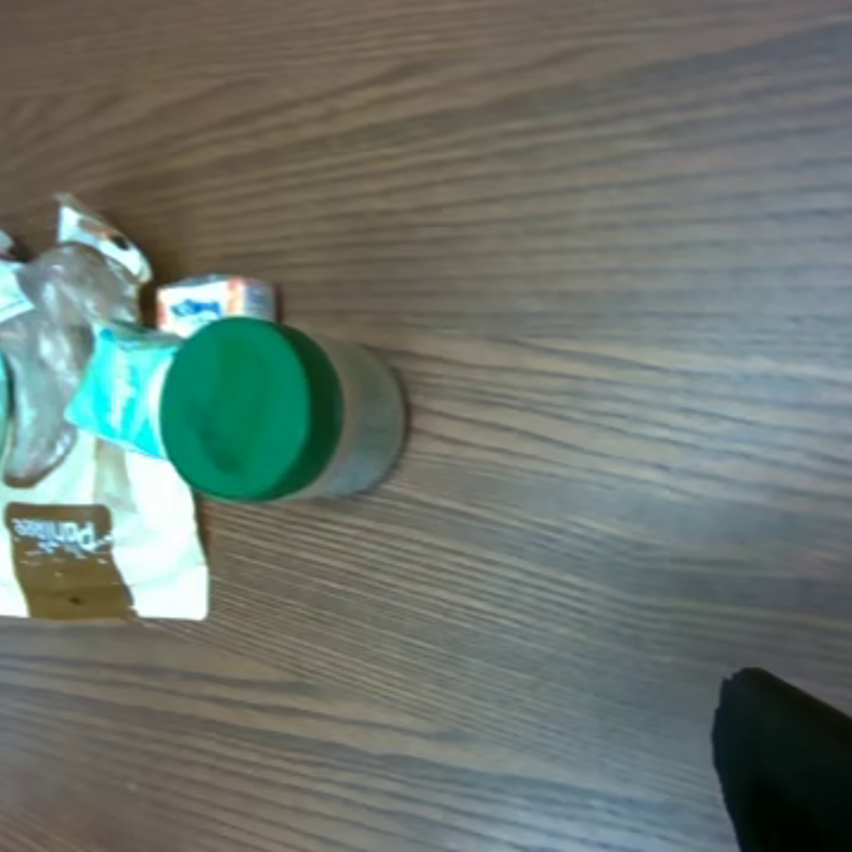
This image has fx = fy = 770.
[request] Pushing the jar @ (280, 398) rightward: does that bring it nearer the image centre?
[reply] yes
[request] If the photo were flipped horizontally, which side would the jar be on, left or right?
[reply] right
